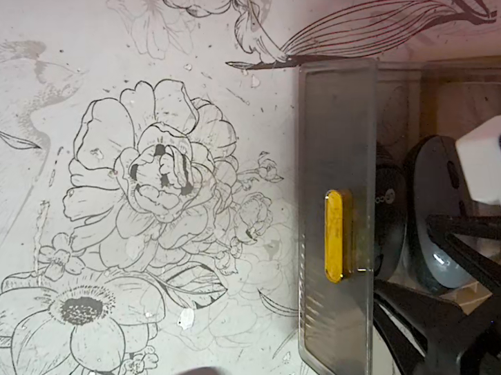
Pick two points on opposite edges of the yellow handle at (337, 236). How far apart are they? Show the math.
Physical size ≈ 5.3 cm
Edge pixels: (336, 282), (338, 191)
Apparent size = √((338 − 336)² + (282 − 191)²) = 91 px
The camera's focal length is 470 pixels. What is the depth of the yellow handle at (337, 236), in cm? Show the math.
Depth = focal length × physical size / apparent size = 470 × 5.3 / 91 = 27.4 cm
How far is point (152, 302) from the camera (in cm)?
27.5
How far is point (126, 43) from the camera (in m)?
0.257
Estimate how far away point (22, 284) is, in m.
0.240
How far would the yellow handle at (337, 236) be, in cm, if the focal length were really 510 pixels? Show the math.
Depth = focal length × physical size / apparent size = 510 × 5.3 / 91 = 29.7 cm
